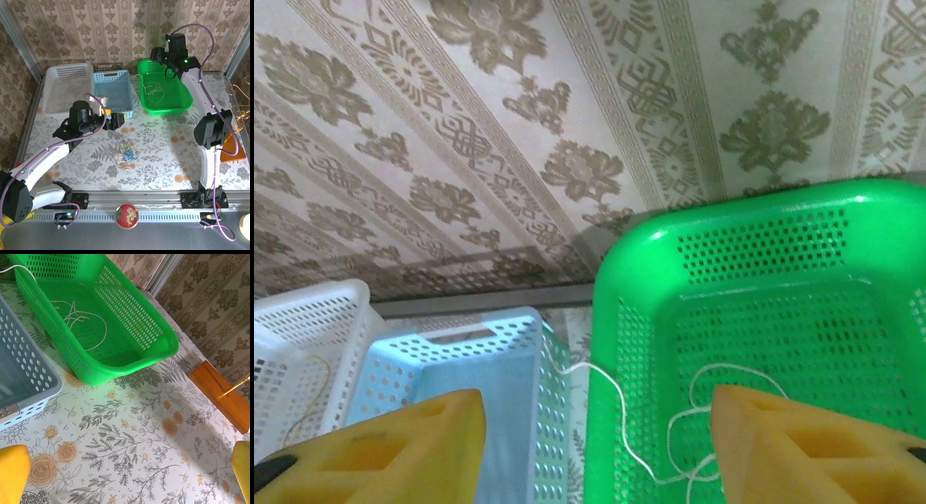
> Tell me how far it is between the point at x=873, y=96 and the blue basket at x=465, y=358. Measure in centimeters. Reply in plain English.
Just about 43.5 cm.
> The point at x=477, y=335 is how far from the camera? Measure in centimeters. Reply in plain English.
The camera is 42.0 cm from the point at x=477, y=335.
> is the point at x=873, y=96 nearer to camera compared to the blue basket at x=465, y=358
Yep.
